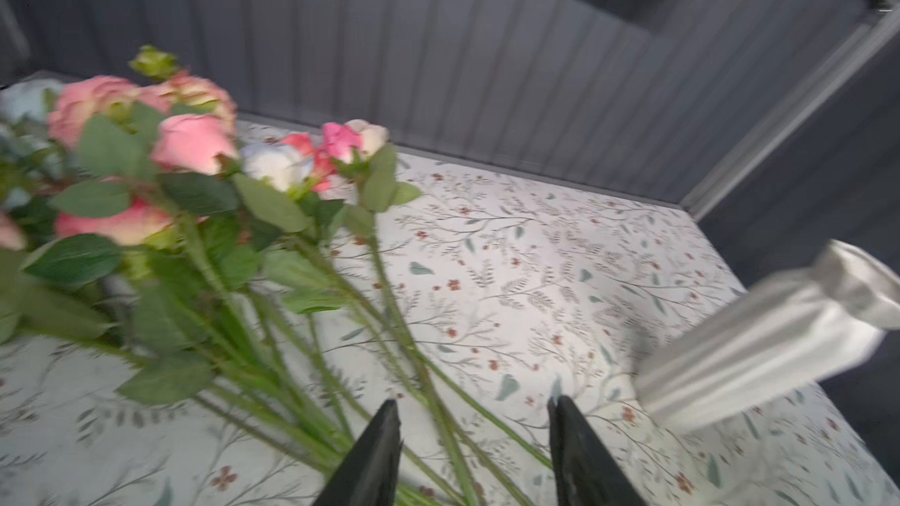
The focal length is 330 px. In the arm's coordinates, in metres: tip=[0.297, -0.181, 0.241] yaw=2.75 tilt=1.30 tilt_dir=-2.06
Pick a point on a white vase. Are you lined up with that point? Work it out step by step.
White vase: at (810, 321)
Where the gripper would land if lowered vertically: below the picture
Offset right in the picture ~ 0.297 m
Offset up in the picture ~ 0.108 m
Picture right, in the arm's axes = (cos(yaw), sin(yaw)) = (cos(2.75), sin(2.75)) = (-0.924, 0.382)
Picture up, in the arm's axes = (-sin(yaw), cos(yaw)) = (-0.382, -0.924)
Move = offset right * picture right + offset up * picture up = 0.297 * (-0.924, 0.382) + 0.108 * (-0.382, -0.924) = (-0.316, 0.014) m
Target = tip + move = (0.297, -0.181) + (-0.316, 0.014) = (-0.019, -0.167) m
Length of the move = sqrt((-0.316)**2 + 0.014**2) = 0.316 m
Lined up (within 0.02 m)? 0.316 >= 0.02, so no
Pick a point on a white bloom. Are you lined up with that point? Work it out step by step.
White bloom: at (278, 165)
Where the gripper would land if lowered vertically: below the picture
Offset right in the picture ~ -0.152 m
Offset up in the picture ~ 0.251 m
Picture right, in the arm's axes = (cos(yaw), sin(yaw)) = (cos(2.75), sin(2.75)) = (-0.924, 0.382)
Picture up, in the arm's axes = (-sin(yaw), cos(yaw)) = (-0.382, -0.924)
Move = offset right * picture right + offset up * picture up = -0.152 * (-0.924, 0.382) + 0.251 * (-0.382, -0.924) = (0.045, -0.290) m
Target = tip + move = (0.297, -0.181) + (0.045, -0.290) = (0.342, -0.471) m
Length of the move = sqrt(0.045**2 + (-0.290)**2) = 0.293 m
Lined up (within 0.02 m)? 0.293 >= 0.02, so no
